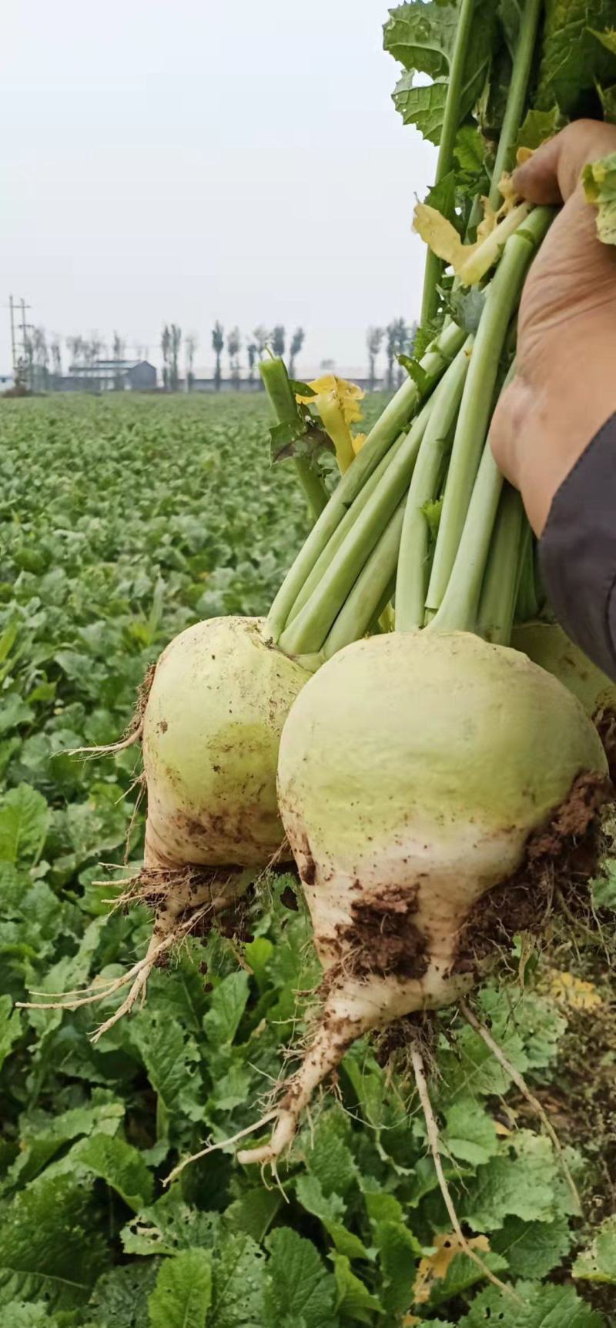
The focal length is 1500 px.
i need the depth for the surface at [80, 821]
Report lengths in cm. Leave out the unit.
114

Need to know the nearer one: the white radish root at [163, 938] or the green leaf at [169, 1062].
white radish root

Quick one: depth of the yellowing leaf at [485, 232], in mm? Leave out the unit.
592

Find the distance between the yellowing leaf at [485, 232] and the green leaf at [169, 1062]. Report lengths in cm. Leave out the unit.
52

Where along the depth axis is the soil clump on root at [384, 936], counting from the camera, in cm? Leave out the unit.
53

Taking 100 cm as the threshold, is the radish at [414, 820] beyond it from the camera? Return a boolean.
False

